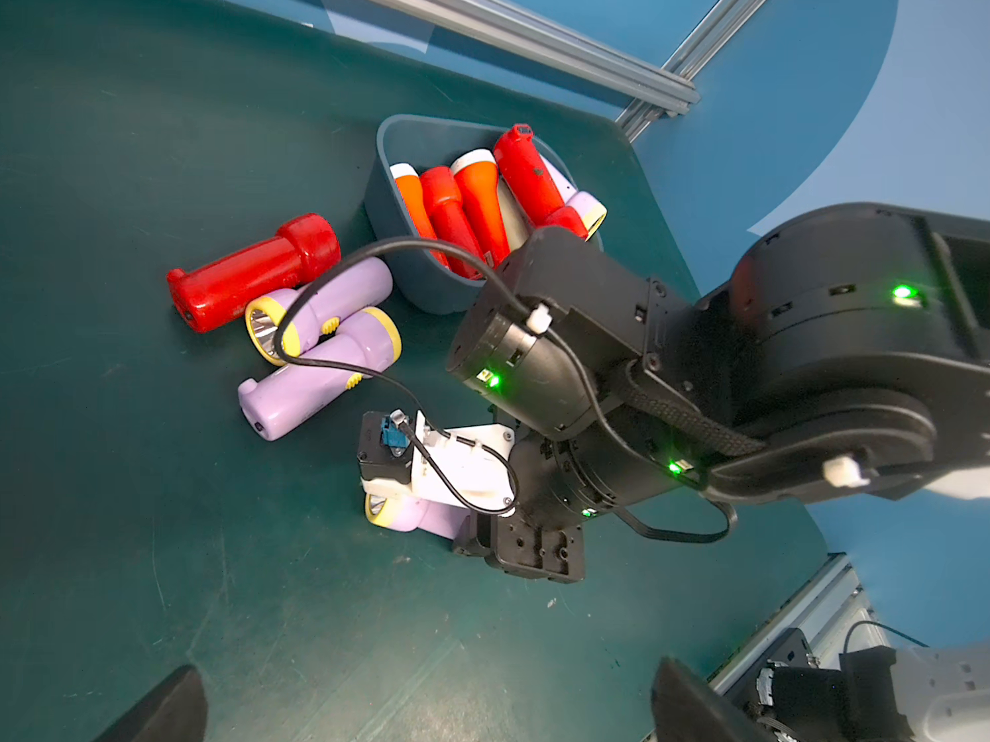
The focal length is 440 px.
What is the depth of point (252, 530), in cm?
28.3
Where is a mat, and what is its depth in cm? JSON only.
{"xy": [6, 468], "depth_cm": 23.7}
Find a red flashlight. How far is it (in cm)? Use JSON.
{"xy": [255, 272], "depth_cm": 30.9}
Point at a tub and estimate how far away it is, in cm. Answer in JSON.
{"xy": [407, 267], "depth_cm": 38.0}
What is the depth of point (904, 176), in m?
0.568
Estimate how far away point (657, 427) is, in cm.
17.2
